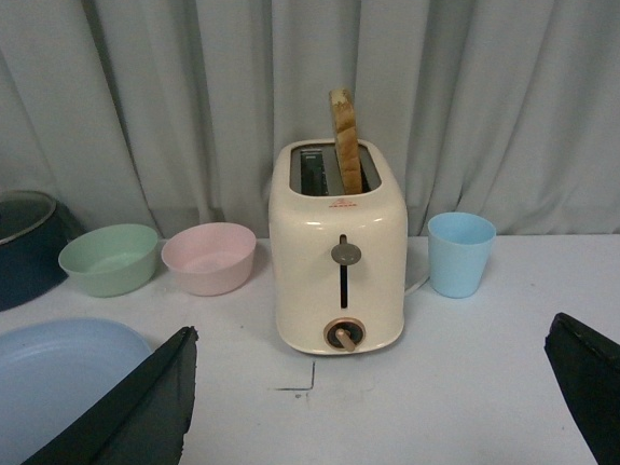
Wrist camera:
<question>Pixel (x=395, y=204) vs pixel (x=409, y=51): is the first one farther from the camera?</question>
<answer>nope</answer>
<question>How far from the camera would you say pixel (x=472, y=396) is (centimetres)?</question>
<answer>38.1 centimetres</answer>
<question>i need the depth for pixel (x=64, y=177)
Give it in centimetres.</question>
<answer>57.1 centimetres</answer>
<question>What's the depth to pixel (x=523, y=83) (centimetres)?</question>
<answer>47.6 centimetres</answer>
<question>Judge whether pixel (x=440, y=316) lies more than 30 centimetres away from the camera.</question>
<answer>yep</answer>
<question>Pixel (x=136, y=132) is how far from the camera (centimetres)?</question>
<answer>54.2 centimetres</answer>
